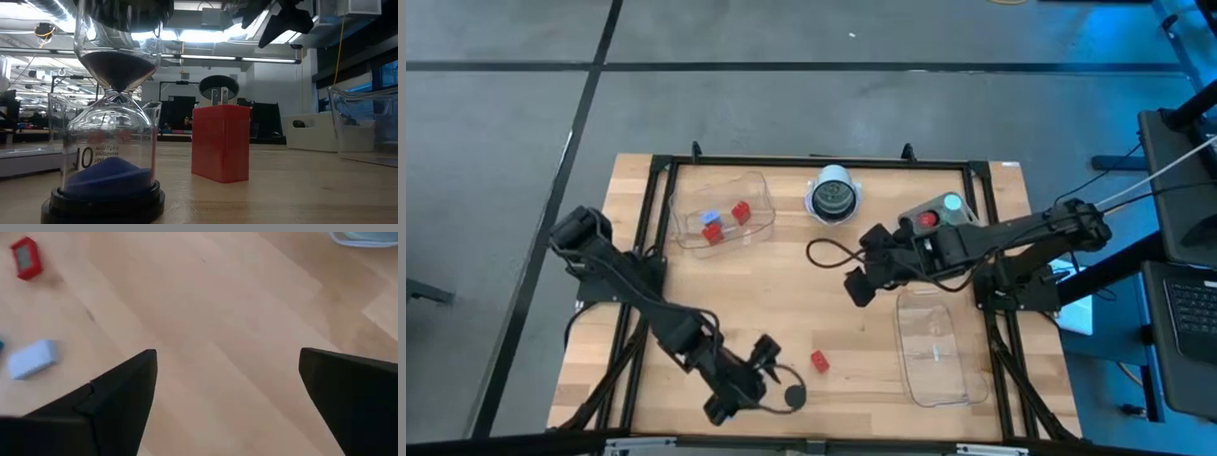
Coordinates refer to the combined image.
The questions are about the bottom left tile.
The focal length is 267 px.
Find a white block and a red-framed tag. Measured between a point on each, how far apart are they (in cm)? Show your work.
White block: at (32, 358), depth: about 35.4 cm
Red-framed tag: at (25, 256), depth: about 40.8 cm
Difference across the image: about 15.5 cm
Depth difference = 40.8 - 35.4 = 5.4 cm
Distance = sqrt(difference across the image^2 + depth difference^2) = sqrt(15.5^2 + 5.4^2) = 16.4 cm
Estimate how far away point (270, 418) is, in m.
0.287
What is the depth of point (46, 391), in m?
0.355
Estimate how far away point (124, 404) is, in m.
0.075
